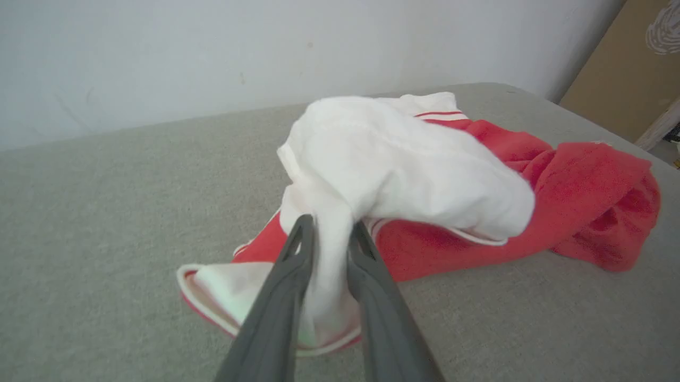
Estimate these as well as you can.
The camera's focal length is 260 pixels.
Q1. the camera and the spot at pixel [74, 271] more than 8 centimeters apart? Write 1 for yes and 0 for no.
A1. 1

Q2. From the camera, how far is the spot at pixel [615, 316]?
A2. 17.4 centimeters

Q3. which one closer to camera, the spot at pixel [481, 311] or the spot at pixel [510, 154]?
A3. The spot at pixel [481, 311]

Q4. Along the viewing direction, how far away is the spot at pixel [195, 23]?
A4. 37.1 centimeters

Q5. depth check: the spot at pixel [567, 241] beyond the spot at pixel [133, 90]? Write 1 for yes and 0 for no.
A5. 0

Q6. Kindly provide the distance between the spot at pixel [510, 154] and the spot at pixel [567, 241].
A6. 8.1 centimeters

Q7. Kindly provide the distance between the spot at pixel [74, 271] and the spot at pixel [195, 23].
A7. 36.2 centimeters

